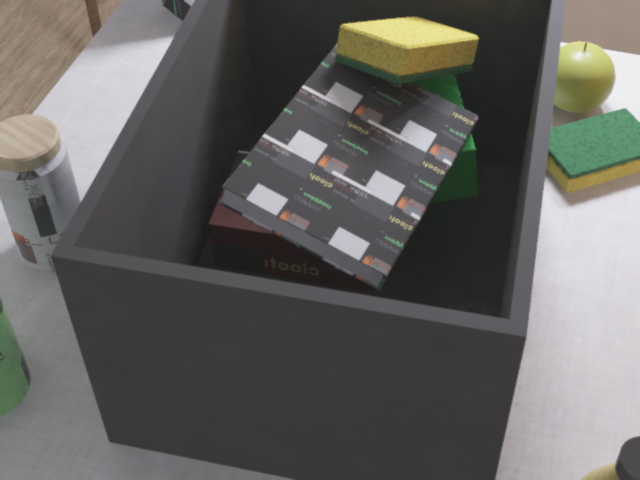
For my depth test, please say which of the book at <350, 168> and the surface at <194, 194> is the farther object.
I'd go with the surface at <194, 194>.

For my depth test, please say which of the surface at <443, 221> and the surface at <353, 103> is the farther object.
I'd go with the surface at <443, 221>.

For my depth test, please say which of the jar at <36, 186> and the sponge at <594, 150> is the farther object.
I'd go with the sponge.

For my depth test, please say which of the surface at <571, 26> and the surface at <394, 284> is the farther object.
I'd go with the surface at <571, 26>.

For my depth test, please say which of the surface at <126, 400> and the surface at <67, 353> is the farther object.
I'd go with the surface at <67, 353>.

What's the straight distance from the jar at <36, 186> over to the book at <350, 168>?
Roughly 27.6 cm.

